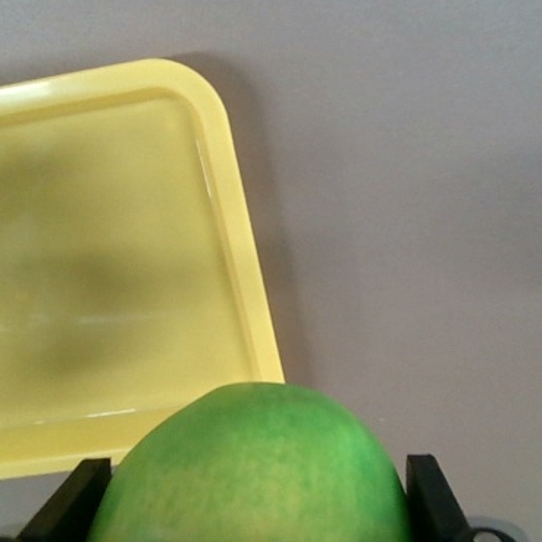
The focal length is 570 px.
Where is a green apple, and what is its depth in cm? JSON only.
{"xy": [257, 504], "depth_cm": 10.3}
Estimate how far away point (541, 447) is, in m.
0.44
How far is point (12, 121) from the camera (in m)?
0.32
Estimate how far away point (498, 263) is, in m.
0.37
